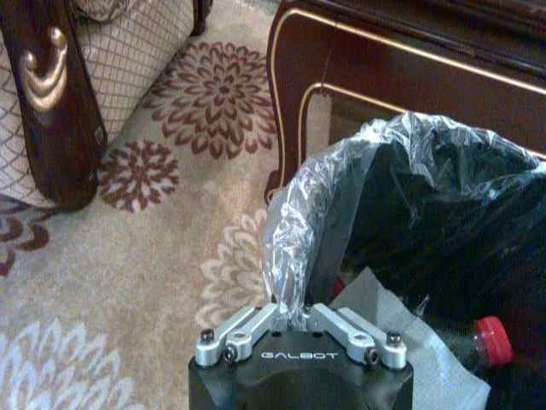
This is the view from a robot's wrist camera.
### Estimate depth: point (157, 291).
About 61.7 cm from the camera.

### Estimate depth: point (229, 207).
About 76.8 cm from the camera.

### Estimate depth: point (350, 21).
About 49.3 cm from the camera.

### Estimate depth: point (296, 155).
About 67.0 cm from the camera.

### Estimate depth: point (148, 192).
About 75.0 cm from the camera.

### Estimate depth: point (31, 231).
About 64.0 cm from the camera.

